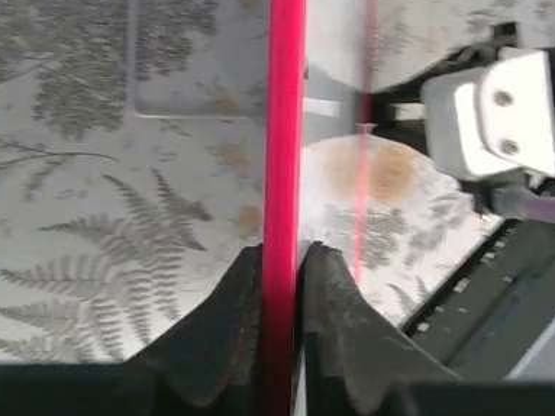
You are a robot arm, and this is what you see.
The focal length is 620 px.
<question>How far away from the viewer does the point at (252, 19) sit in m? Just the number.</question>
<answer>0.370</answer>
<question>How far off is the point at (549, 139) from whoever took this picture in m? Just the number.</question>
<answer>0.252</answer>
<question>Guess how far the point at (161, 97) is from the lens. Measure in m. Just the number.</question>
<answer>0.352</answer>
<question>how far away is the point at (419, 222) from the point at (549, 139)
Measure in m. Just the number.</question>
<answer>0.224</answer>
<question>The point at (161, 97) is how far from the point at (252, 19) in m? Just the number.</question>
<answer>0.074</answer>
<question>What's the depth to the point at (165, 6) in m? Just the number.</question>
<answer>0.342</answer>
